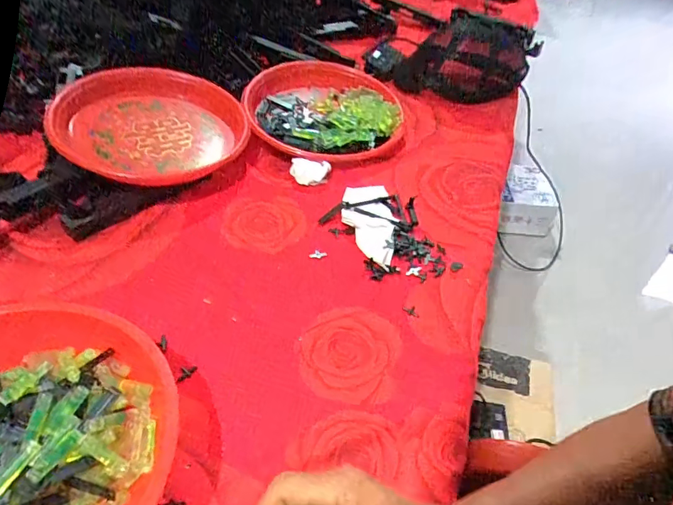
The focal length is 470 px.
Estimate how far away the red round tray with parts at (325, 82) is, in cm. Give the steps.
Opposite edges: (241, 99), (406, 124)
Actual size ~ 26.7 cm
Size in the image = sqrt((406 - 241)**2 + (124 - 99)**2) = 167 px
Depth = focal length * actual size / size in the image = 470 * 26.7 / 167 = 75.1 cm
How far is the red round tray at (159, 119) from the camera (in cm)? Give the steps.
Opposite edges: (43, 127), (249, 127)
Actual size ~ 29.0 cm
Size in the image = 249 - 43 = 206 px
Depth = focal length * actual size / size in the image = 470 * 29.0 / 206 = 66.2 cm
